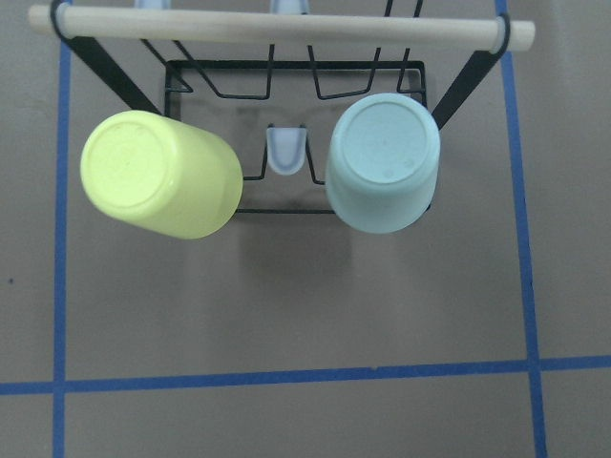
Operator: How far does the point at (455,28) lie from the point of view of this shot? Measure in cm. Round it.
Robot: 22 centimeters
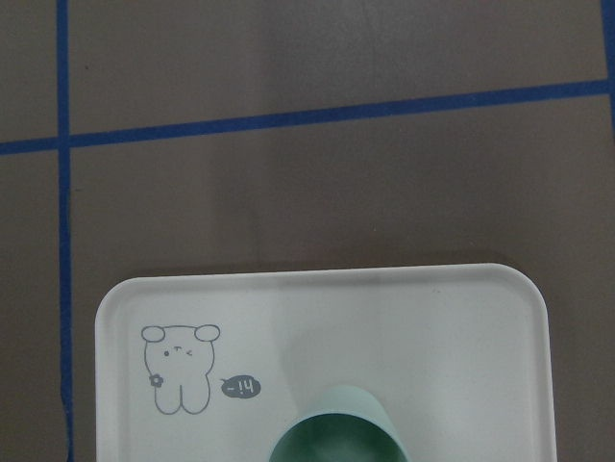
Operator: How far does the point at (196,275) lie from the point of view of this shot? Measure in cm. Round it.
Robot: 32 centimeters
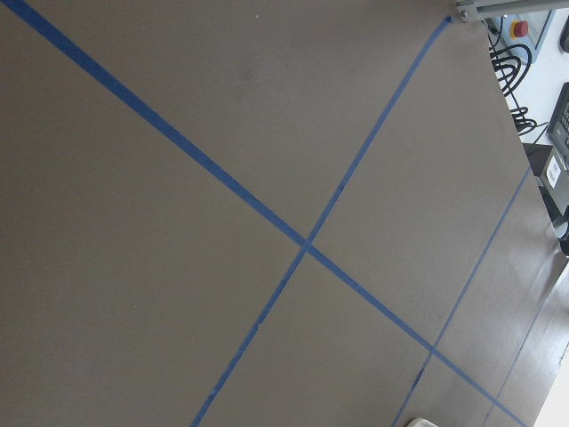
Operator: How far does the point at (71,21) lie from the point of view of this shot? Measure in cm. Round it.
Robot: 28 centimeters
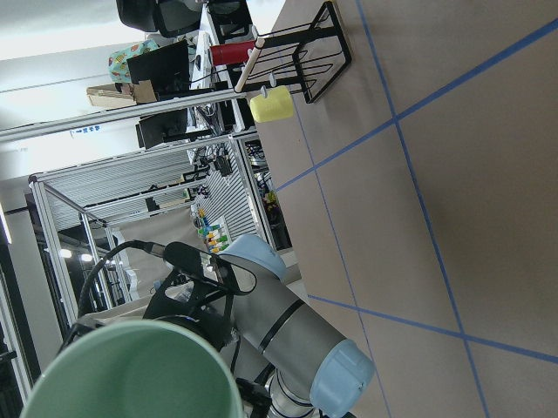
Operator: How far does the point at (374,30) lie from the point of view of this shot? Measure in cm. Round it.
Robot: 70 centimeters
